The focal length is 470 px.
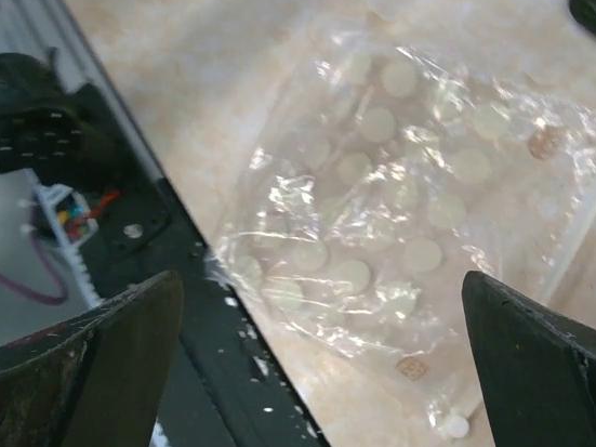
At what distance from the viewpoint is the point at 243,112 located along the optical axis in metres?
0.45

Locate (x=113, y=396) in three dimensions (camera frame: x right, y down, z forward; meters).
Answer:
(-0.040, 0.037, 0.105)

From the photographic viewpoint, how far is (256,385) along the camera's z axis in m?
0.40

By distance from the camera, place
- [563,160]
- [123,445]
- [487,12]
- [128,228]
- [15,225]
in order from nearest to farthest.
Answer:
[123,445], [563,160], [487,12], [128,228], [15,225]

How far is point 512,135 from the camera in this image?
36.0 centimetres

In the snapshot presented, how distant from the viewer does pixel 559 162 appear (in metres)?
0.34

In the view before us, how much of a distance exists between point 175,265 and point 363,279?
0.586 feet

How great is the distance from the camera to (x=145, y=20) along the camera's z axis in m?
0.52

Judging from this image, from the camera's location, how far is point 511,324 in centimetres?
10.7

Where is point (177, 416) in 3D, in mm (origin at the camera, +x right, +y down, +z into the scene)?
(-102, 165, 411)

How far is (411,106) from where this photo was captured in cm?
39.4

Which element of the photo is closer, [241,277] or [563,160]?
[563,160]

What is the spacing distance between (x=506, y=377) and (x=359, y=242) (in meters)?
0.28

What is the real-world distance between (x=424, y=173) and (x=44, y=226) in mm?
392

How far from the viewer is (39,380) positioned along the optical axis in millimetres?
79

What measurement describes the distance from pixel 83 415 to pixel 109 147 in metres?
0.40

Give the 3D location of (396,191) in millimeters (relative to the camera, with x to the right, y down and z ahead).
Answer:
(83, -27, 386)

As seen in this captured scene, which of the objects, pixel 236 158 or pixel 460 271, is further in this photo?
pixel 236 158

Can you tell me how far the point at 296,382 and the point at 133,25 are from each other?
415 mm

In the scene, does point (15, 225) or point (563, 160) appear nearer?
point (563, 160)

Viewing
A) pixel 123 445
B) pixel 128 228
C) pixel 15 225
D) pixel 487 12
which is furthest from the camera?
pixel 15 225

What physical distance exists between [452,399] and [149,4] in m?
0.50

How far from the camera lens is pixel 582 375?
77mm
